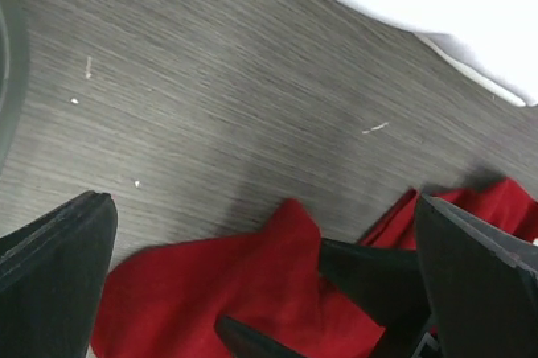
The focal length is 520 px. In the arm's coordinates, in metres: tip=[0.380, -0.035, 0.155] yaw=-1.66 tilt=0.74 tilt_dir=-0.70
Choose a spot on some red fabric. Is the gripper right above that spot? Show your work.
Red fabric: pixel (157, 345)
Going straight down, the gripper lands at: (136, 103)
Offset right in the picture ≈ -0.007 m (measured in the arm's xy plane; from this camera angle, the point appears right of the landing spot)
Offset up in the picture ≈ -0.119 m
Picture right, in the arm's axes = (cos(yaw), sin(yaw)) = (cos(-1.66), sin(-1.66)) = (-0.089, -0.996)
Picture up, in the arm's axes = (-sin(yaw), cos(yaw)) = (0.996, -0.089)
Move = offset right × picture right + offset up × picture up = -0.007 × (-0.089, -0.996) + (-0.119) × (0.996, -0.089) = (-0.118, 0.018) m
New position = tip + move = (0.380, -0.035) + (-0.118, 0.018) = (0.262, -0.017) m
Distance to move = √((-0.118)² + 0.018²) = 0.119 m
Lined up (within 0.02 m)? 0.119 ≥ 0.02, so no
